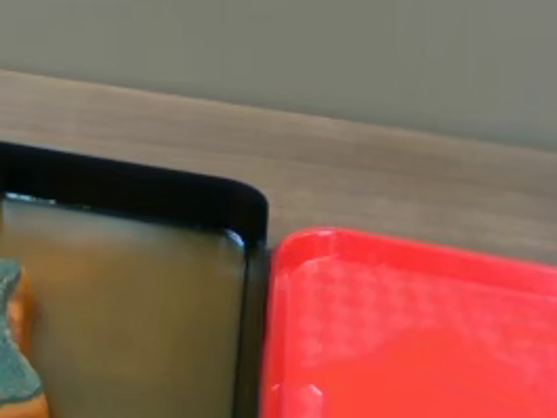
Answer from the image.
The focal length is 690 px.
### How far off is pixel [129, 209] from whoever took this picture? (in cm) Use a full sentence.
From the viewpoint of this photo, pixel [129, 209] is 42.4 cm away.

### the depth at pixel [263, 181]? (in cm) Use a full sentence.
The camera sees pixel [263, 181] at a depth of 51.1 cm.

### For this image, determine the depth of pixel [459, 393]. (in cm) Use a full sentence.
Looking through the camera, pixel [459, 393] is about 35.3 cm away.

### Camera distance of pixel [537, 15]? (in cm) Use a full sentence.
Looking through the camera, pixel [537, 15] is about 60.4 cm away.

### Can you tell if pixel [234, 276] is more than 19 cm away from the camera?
yes

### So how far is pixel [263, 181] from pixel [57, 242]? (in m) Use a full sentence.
The estimated distance from pixel [57, 242] to pixel [263, 181] is 0.171 m.

